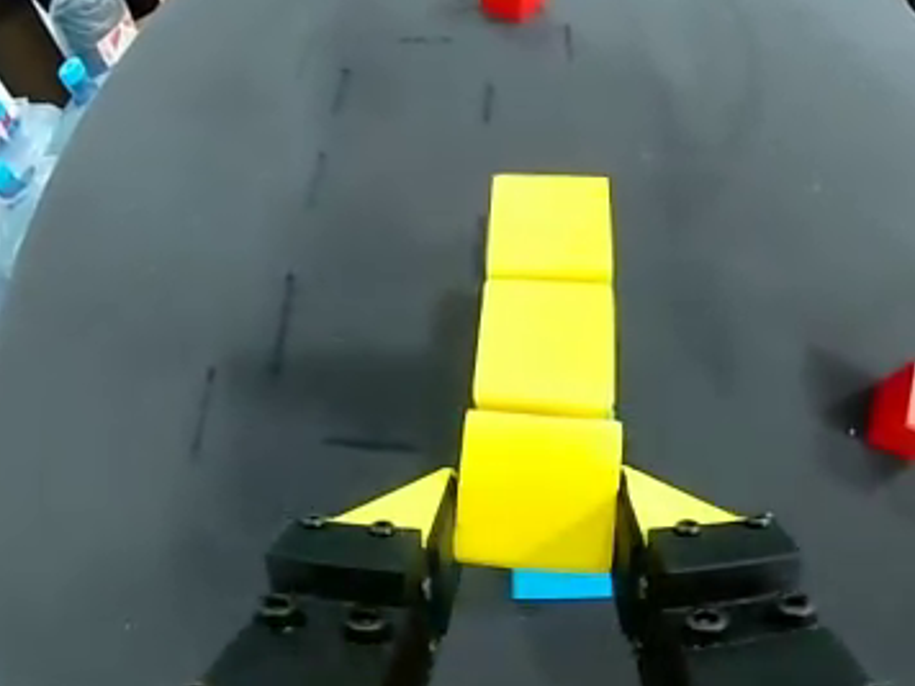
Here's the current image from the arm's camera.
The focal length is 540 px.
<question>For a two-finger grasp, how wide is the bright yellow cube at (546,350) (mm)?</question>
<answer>I'd put it at 31 mm.</answer>
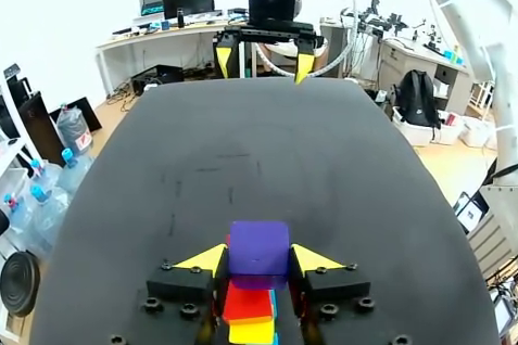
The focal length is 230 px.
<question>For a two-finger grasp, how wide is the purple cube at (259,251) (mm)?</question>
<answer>I'd put it at 29 mm.</answer>
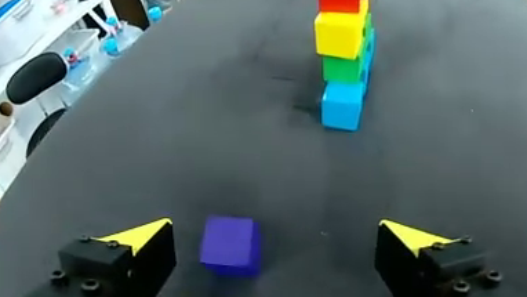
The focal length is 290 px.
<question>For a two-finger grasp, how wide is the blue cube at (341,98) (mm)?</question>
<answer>I'd put it at 33 mm.</answer>
